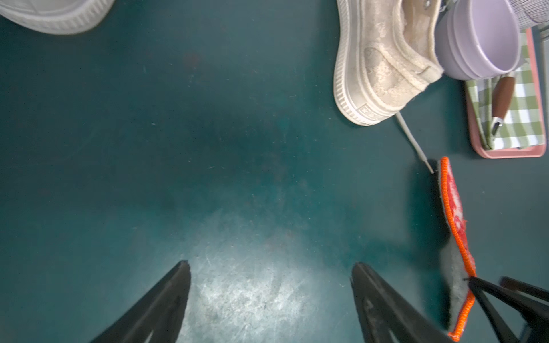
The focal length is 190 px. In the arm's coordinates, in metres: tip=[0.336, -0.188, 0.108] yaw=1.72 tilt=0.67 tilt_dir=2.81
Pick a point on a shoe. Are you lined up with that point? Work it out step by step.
Shoe: at (387, 66)
Going straight down, the gripper lands at: (239, 236)
Error right in the image ≈ 0.124 m
Error up in the image ≈ 0.146 m
Image right, in the arm's axes = (cos(yaw), sin(yaw)) = (cos(1.72), sin(1.72)) = (-0.149, 0.989)
Image up, in the arm's axes = (-sin(yaw), cos(yaw)) = (-0.989, -0.149)
Move = error right × image right + error up × image up = 0.124 × (-0.149, 0.989) + 0.146 × (-0.989, -0.149) = (-0.163, 0.101) m
Target = tip + move = (0.336, -0.188) + (-0.163, 0.101) = (0.173, -0.087) m
Length of the move = √((-0.163)² + 0.101²) = 0.192 m
Lined up (within 0.02 m)? 0.192 ≥ 0.02, so no
